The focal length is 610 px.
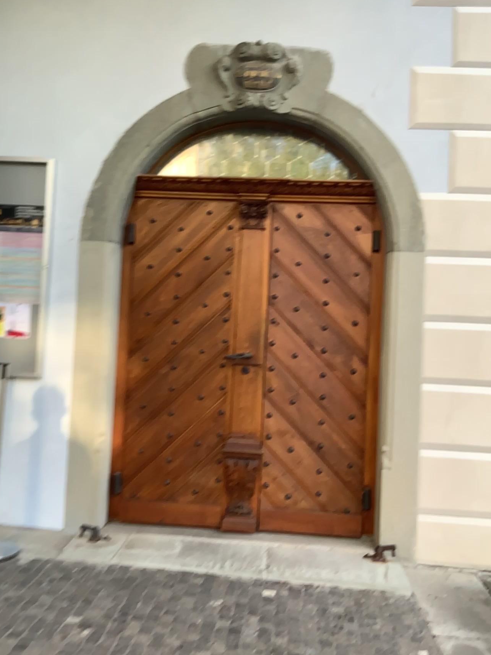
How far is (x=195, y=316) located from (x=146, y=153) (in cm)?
105

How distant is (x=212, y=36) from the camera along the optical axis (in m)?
3.75

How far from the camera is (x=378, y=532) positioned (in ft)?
11.8

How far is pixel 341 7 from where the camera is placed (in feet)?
12.3

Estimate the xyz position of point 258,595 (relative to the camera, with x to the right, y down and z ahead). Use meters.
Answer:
(0.07, 1.37, 3.19)

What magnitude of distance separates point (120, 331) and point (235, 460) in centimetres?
107

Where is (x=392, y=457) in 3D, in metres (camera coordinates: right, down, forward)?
(0.85, 0.75, 3.59)

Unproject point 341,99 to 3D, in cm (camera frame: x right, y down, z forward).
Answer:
(58, -138, 369)

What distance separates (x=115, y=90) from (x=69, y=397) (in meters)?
1.90

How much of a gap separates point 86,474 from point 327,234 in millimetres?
2097

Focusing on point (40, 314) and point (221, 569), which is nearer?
point (221, 569)

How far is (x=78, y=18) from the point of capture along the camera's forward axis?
378 cm

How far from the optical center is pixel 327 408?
381cm

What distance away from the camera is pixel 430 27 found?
12.1 ft

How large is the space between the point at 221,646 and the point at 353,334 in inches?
76.0

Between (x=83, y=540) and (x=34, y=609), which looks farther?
(x=83, y=540)

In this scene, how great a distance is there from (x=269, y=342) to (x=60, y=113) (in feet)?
6.29

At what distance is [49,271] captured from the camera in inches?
146

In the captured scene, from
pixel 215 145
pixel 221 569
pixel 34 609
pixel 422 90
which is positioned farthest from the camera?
pixel 215 145

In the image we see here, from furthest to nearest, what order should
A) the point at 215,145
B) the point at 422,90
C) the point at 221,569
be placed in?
the point at 215,145 > the point at 422,90 > the point at 221,569

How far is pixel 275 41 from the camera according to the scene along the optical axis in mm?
3734

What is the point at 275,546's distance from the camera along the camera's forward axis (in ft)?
12.2

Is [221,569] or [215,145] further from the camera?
[215,145]
